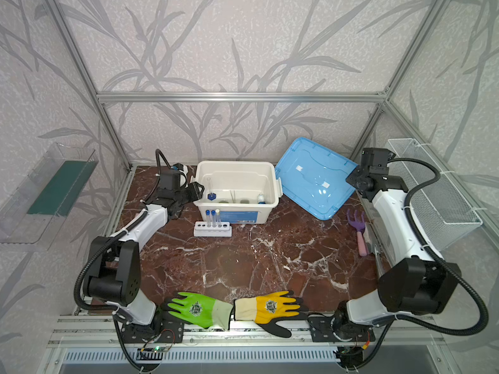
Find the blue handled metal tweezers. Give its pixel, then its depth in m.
(226, 262), 0.908 m
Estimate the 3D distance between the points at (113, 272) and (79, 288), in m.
0.064
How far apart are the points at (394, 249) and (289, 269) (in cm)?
45.5
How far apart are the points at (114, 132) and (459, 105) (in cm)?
129.4
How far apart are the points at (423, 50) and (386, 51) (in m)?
0.111
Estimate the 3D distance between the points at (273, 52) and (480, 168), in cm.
72.4
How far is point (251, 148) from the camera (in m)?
1.221
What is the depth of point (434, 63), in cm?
77.6
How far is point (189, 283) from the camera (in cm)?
85.8
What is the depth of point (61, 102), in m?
0.801
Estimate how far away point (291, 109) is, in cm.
105.0
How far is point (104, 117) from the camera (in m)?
1.023
